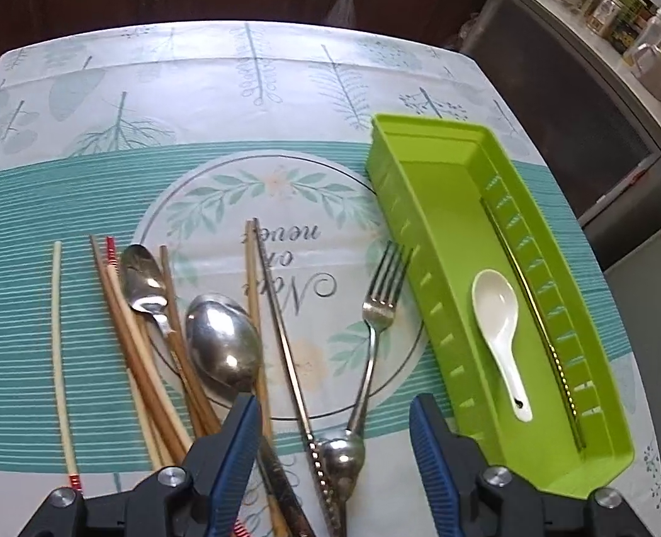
<question>How far is the spot at (648, 223) from me, looking through this camera? Use centimeters. Tell me briefly.</question>
<answer>Estimated at 51.7 centimeters.</answer>
<question>depth from camera for the wooden chopsticks at (139, 343)
Use centimeters. Tell me briefly.</question>
<answer>Close to 18.9 centimeters.</answer>
<question>Let me check the distance from the spot at (355, 218) to the wooden chopsticks at (139, 343). Use centimeters. Tell me briefly.</question>
<answer>17.0 centimeters or so.</answer>
<question>How far back from the lens is the large spoon at (222, 341)? Use centimeters. Tell me briefly.</question>
<answer>That's 20.0 centimeters.</answer>
<question>What's the camera depth reading for the spot at (142, 308)? Use centimeters. Tell me briefly.</question>
<answer>Maybe 20.1 centimeters.</answer>
